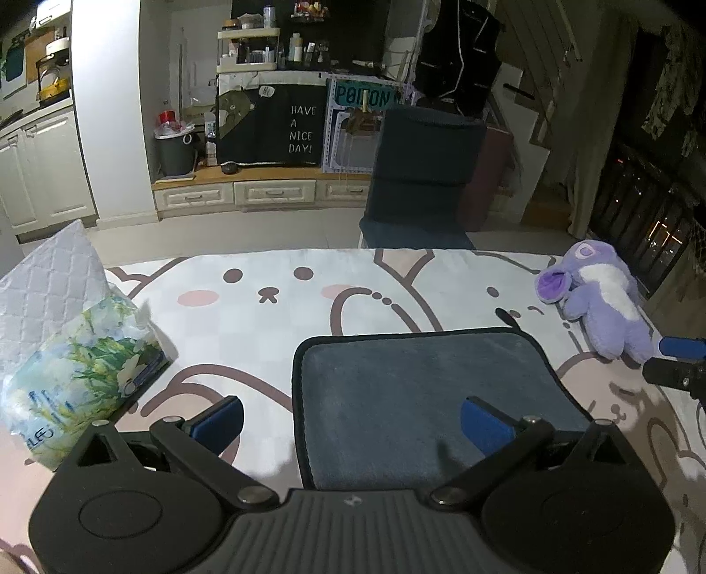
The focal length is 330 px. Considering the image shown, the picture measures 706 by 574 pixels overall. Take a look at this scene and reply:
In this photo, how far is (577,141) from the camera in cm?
209.7

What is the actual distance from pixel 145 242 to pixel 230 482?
2004mm

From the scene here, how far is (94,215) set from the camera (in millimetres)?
1587

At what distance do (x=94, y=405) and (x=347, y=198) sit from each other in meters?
1.954

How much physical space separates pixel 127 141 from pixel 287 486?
78.04 inches

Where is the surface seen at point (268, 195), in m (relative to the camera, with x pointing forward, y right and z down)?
(1.841, -0.499, -0.765)

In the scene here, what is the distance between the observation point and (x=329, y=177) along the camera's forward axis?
6.025ft

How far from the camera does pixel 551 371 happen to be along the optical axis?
342mm

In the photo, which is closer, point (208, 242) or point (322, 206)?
point (208, 242)

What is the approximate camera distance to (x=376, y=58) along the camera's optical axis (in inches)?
64.05

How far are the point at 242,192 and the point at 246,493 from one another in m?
2.003

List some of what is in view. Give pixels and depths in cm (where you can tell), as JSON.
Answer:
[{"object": "quilted white cushion", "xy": [48, 282]}, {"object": "dark chair", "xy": [423, 176], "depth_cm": 104.1}, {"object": "grey bin", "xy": [176, 152], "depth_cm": 153.3}, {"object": "cartoon-printed tablecloth", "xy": [273, 309], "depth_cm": 36.6}, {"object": "floral tissue pack", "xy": [84, 375], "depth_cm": 19.8}, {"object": "grey towel", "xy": [423, 398], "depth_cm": 30.4}]

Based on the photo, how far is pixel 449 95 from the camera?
1483 mm

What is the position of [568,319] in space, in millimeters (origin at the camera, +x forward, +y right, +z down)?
(432, 336, -5)

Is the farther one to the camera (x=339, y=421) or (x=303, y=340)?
(x=303, y=340)

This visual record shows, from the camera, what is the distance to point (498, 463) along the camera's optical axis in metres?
0.071

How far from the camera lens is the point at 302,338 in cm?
34.4

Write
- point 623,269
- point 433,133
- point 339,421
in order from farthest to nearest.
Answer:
point 433,133 → point 623,269 → point 339,421
